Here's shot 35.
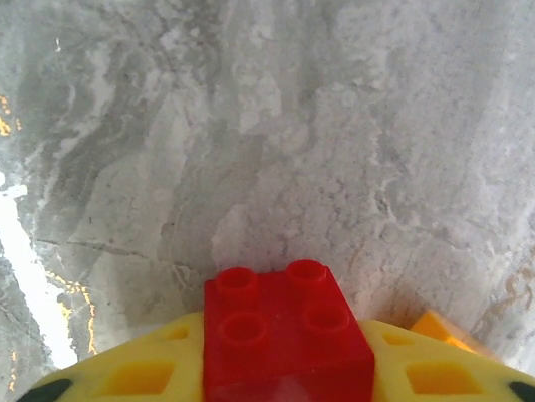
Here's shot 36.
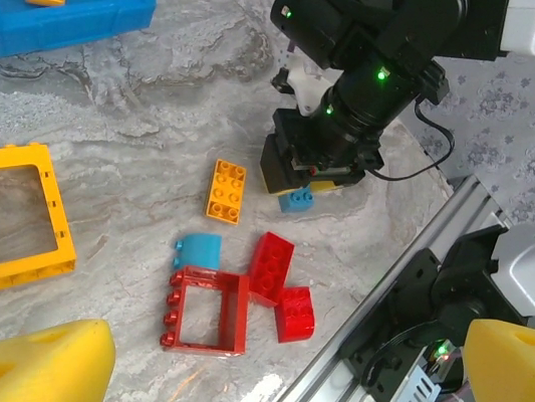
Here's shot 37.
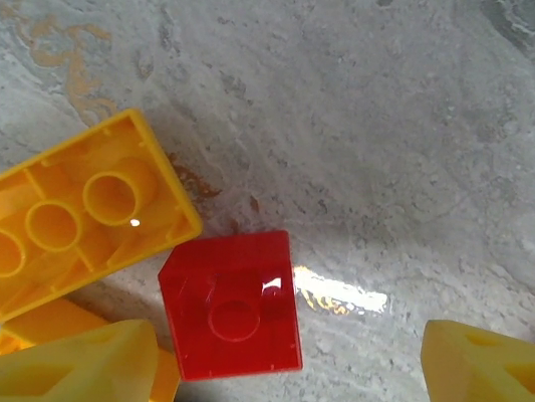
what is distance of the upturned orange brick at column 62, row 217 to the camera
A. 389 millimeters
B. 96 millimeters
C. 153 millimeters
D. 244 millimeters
B. 96 millimeters
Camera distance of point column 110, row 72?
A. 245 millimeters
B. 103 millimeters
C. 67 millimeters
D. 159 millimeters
B. 103 millimeters
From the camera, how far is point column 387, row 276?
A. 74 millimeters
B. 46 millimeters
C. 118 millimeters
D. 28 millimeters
C. 118 millimeters
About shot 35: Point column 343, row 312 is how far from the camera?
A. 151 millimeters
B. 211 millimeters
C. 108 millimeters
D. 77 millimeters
D. 77 millimeters
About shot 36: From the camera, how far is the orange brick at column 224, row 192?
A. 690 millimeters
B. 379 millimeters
B. 379 millimeters
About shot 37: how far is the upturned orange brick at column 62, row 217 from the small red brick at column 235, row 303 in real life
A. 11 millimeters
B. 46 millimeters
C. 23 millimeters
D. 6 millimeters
B. 46 millimeters
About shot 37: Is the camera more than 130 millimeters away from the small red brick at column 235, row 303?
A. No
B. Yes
A. No
